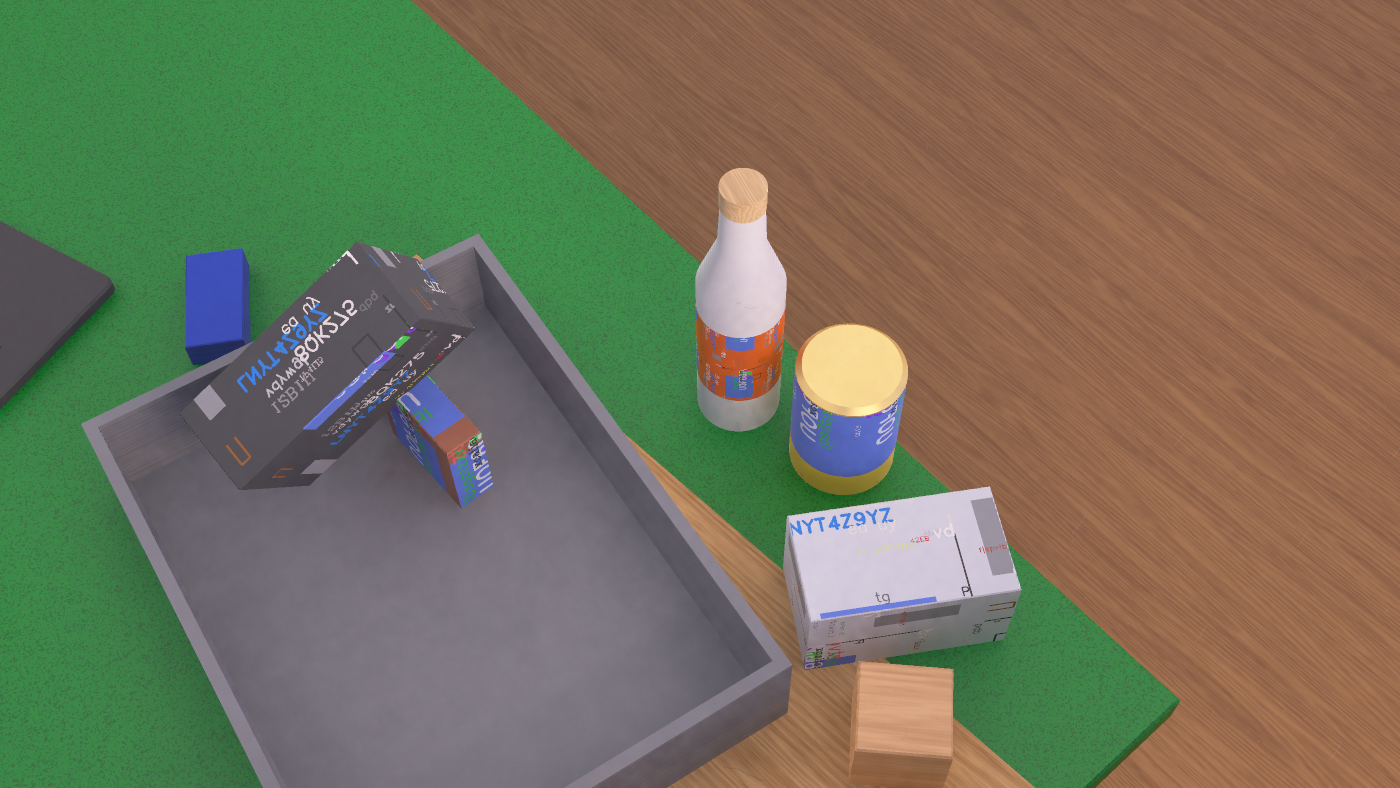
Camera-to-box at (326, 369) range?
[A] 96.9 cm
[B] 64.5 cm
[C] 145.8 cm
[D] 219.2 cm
[A] 96.9 cm
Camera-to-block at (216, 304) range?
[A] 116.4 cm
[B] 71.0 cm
[A] 116.4 cm
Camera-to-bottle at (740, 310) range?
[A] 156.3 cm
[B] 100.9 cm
[B] 100.9 cm
